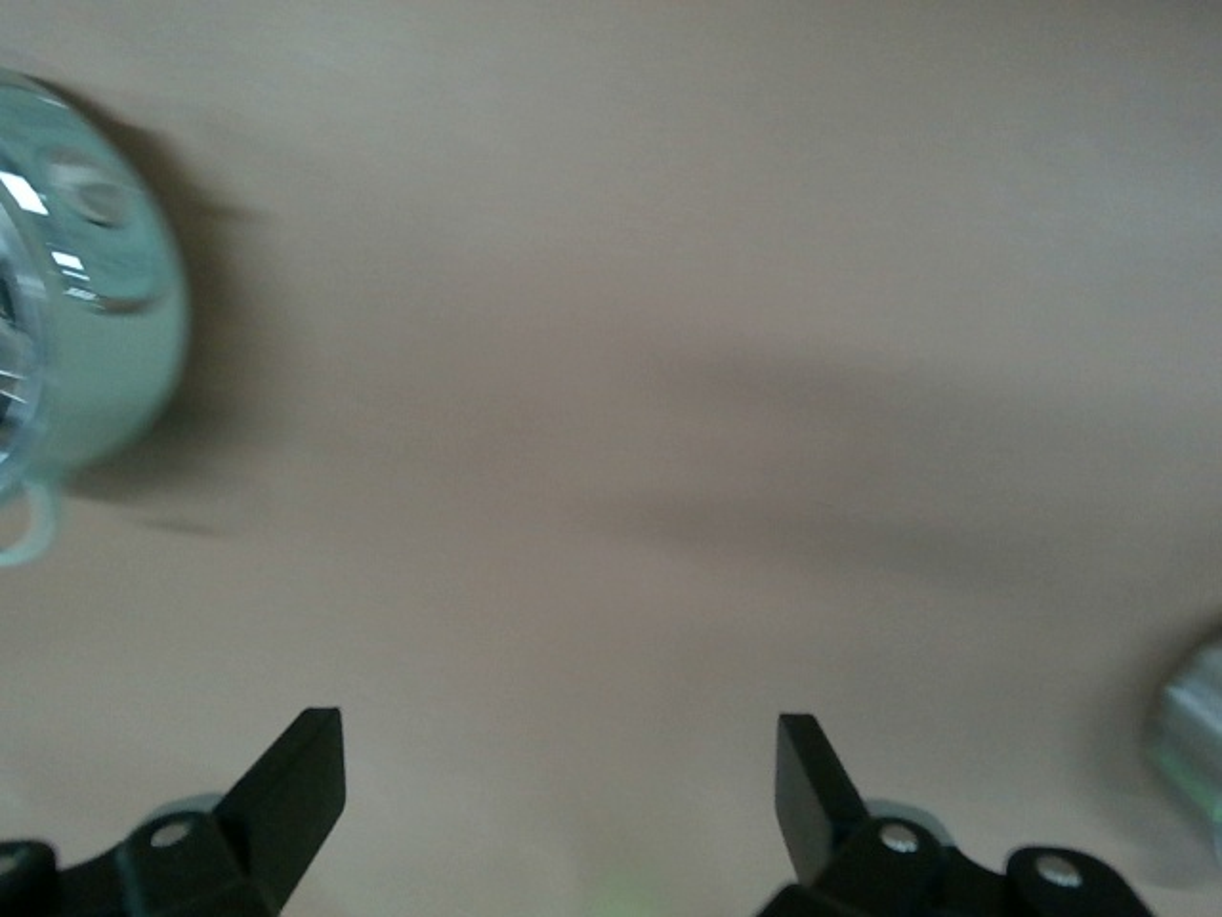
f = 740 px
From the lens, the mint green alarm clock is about 15 inches away.
